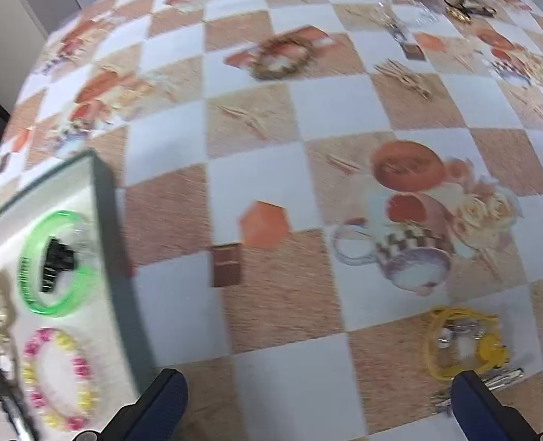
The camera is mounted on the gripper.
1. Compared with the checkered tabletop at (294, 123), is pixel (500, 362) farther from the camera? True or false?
False
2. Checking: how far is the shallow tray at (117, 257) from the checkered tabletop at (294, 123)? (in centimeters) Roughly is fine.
15 centimeters
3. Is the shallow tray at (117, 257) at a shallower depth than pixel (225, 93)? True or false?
True
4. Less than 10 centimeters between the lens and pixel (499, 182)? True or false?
False
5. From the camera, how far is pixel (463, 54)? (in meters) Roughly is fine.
0.25 meters
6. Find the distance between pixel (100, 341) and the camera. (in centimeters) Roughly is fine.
18 centimeters
